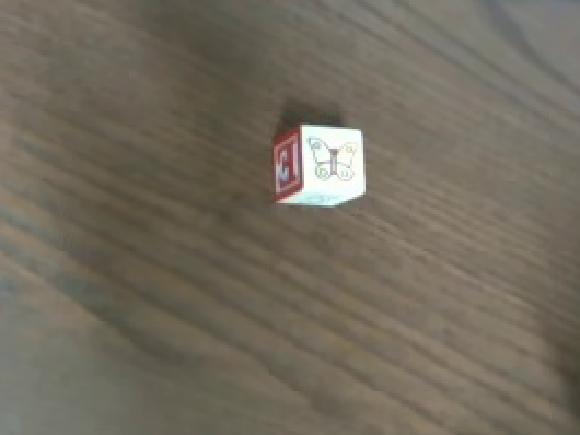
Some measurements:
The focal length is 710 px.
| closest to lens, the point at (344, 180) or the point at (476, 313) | the point at (344, 180) |
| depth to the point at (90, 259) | 29.7 centimetres |
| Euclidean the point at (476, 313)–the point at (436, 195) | 6.2 centimetres |
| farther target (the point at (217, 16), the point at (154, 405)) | the point at (217, 16) |
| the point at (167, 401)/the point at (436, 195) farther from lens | the point at (436, 195) |
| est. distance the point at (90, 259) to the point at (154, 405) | 6.8 centimetres |
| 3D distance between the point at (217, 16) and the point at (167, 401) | 18.4 centimetres |
